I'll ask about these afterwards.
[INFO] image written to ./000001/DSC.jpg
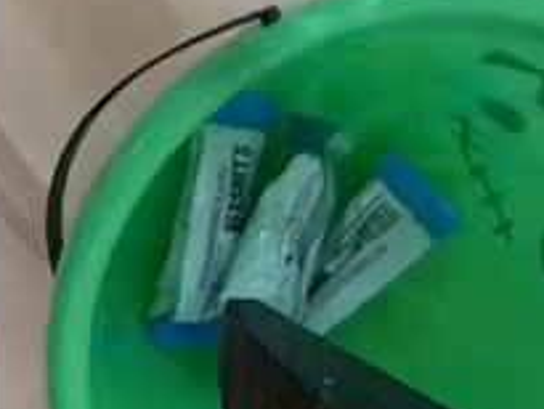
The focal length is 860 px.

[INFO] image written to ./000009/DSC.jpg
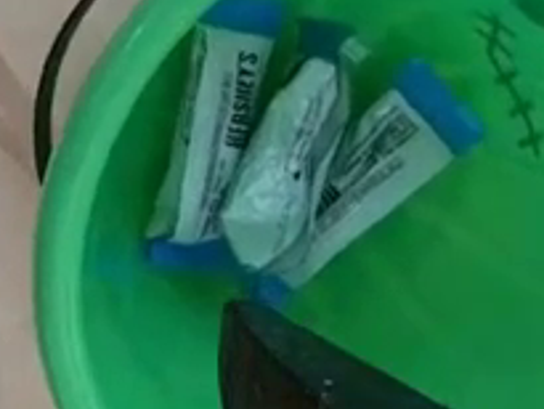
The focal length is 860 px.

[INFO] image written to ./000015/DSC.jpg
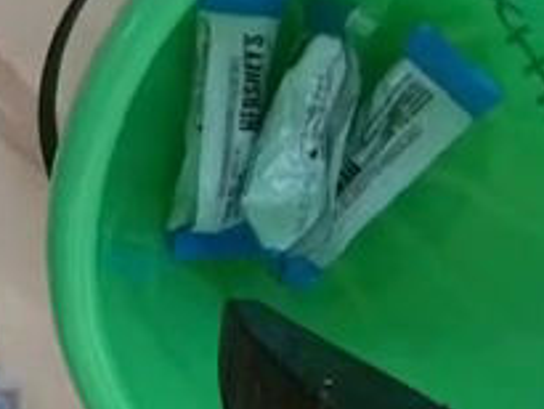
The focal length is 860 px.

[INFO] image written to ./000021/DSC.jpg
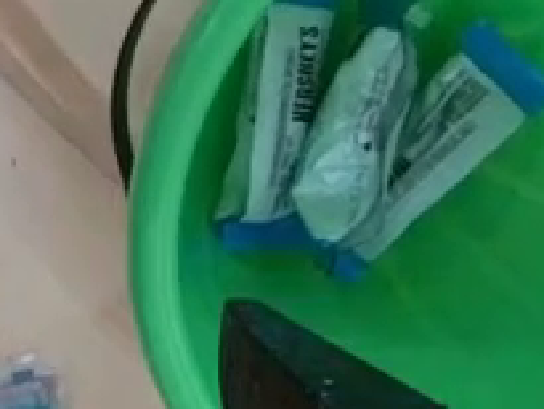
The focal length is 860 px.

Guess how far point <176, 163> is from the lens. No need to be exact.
164 mm
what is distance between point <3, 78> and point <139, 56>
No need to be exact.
46 mm
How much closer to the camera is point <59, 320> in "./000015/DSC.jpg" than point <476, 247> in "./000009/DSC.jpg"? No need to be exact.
126 mm
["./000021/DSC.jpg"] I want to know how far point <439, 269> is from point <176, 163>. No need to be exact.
160 mm
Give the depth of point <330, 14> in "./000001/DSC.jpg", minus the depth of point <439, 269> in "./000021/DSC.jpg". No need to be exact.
-128 mm
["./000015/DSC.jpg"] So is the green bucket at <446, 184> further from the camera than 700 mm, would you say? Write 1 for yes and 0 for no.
0
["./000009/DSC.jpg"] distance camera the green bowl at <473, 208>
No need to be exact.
299 mm
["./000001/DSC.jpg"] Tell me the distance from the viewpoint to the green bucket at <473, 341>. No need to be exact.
305 mm
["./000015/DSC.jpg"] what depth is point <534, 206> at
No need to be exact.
281 mm
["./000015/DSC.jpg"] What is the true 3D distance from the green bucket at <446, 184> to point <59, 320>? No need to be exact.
171 mm
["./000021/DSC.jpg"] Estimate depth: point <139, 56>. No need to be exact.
287 mm
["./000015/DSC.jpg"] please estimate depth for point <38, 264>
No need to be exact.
299 mm
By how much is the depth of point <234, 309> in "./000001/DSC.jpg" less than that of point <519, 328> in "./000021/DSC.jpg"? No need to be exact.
173 mm
